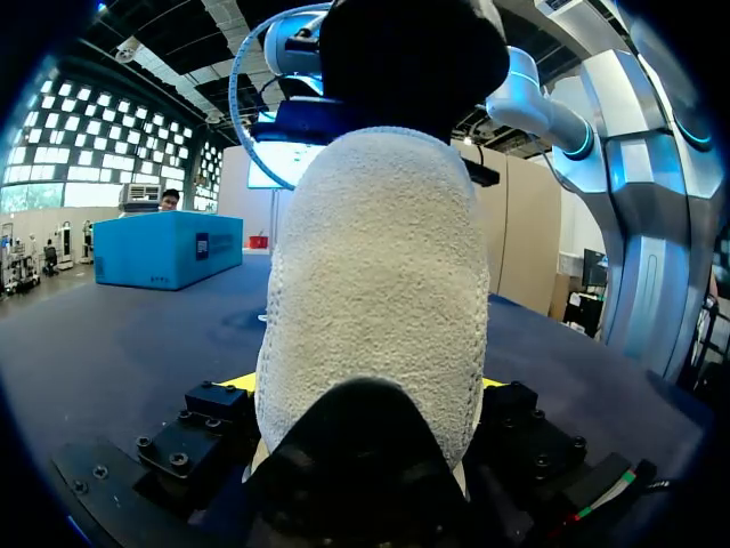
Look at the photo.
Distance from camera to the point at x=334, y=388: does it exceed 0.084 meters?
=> no
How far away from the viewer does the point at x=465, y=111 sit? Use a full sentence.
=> From where the picture was taken, the point at x=465, y=111 is about 0.086 meters away.
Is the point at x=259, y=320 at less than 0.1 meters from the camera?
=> no
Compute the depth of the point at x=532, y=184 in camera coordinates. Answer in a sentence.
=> The distance from the camera to the point at x=532, y=184 comes out to 2.047 meters.
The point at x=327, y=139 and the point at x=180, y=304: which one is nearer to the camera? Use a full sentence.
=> Comparing the point at x=327, y=139 with the point at x=180, y=304, the nearer to the camera is the point at x=327, y=139.
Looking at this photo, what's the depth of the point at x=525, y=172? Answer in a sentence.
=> The distance from the camera to the point at x=525, y=172 comes out to 2.022 meters.
